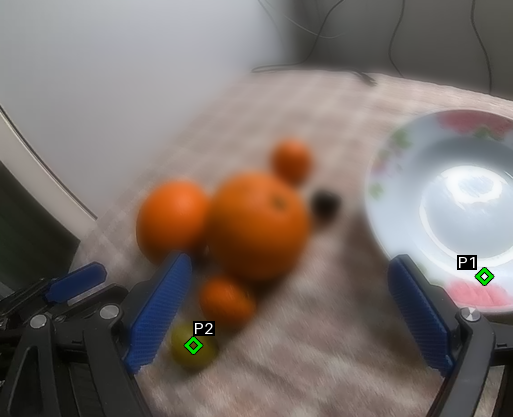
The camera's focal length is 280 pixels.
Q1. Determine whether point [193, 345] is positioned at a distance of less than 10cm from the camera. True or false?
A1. False

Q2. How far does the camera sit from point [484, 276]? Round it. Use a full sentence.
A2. Along the camera's viewing axis, point [484, 276] is 14cm out.

